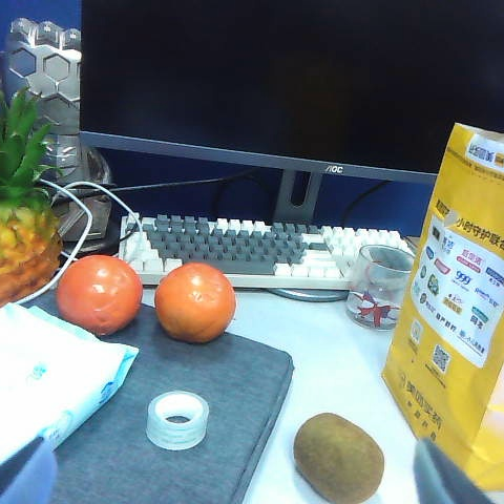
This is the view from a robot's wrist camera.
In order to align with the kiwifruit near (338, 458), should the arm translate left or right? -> Right
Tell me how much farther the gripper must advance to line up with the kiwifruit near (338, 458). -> Approx. 17.5 centimetres
